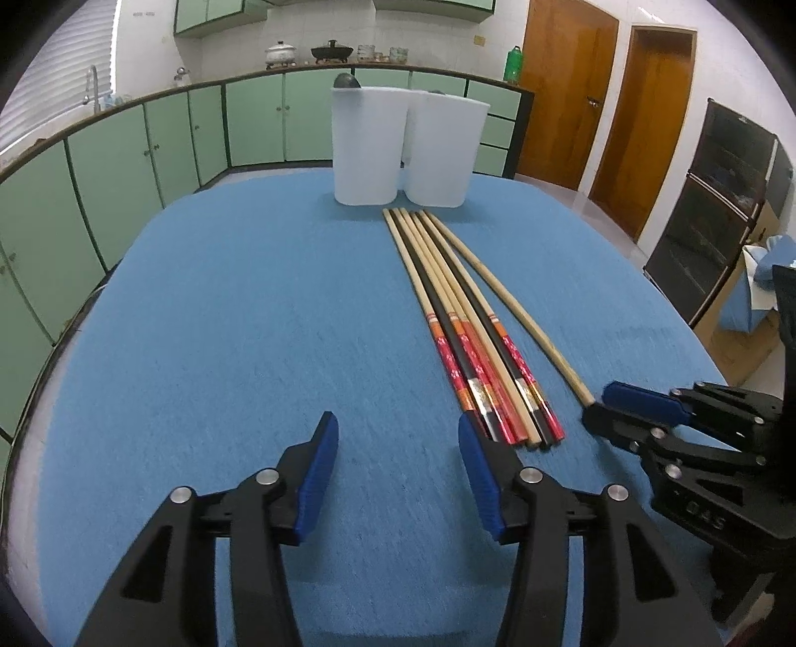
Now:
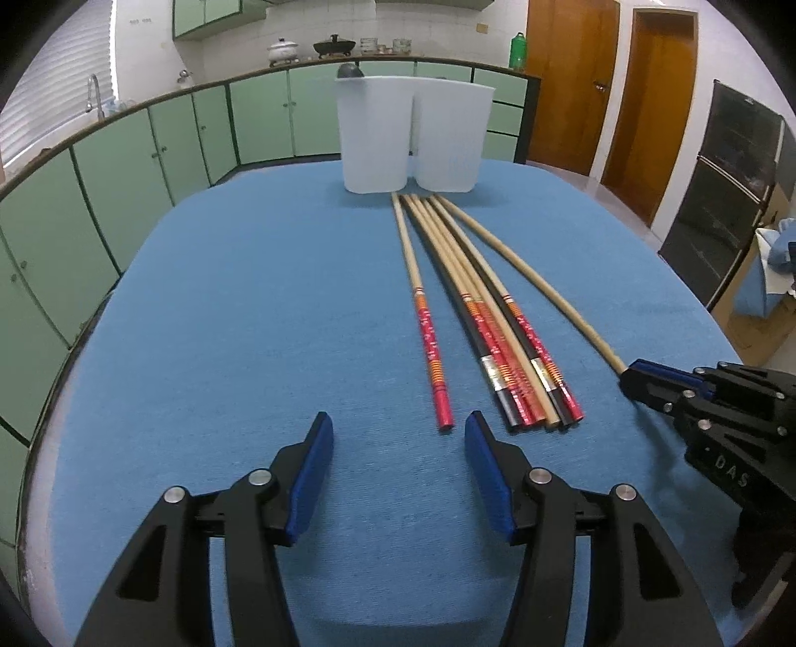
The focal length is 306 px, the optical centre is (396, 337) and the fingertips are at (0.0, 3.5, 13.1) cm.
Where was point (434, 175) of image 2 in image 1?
[424, 188]
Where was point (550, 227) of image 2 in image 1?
[536, 246]
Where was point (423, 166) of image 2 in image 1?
[414, 179]
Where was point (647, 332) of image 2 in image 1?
[627, 355]
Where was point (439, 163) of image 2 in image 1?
[429, 177]
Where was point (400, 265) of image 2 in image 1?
[390, 280]
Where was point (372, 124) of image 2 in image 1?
[366, 137]
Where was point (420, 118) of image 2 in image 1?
[414, 131]
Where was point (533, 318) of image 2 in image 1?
[516, 339]
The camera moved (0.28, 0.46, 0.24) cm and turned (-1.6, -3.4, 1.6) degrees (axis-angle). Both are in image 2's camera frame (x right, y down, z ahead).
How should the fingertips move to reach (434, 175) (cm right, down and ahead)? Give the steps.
Same point in image 1: (424, 188)
Lens distortion: too large to triangulate
Depth by eye ≈ 27.2 cm
Right of the camera ≈ 3.8 cm
Down from the camera ≈ -16.2 cm
From the fingertips = (right, down, depth) - fingertips = (3.8, -16.2, 27.2) - (0.0, 3.5, 13.1) = (3.8, -19.7, 14.1) cm
Between the fingers? no
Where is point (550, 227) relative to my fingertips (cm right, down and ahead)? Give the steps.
Same point in image 1: (536, 246)
Lens distortion: too large to triangulate
Depth by eye ≈ 26.0 cm
Right of the camera ≈ 15.2 cm
Down from the camera ≈ -10.9 cm
From the fingertips = (right, down, depth) - fingertips = (15.2, -10.9, 26.0) - (0.0, 3.5, 13.1) = (15.2, -14.4, 12.9) cm
Between the fingers? no
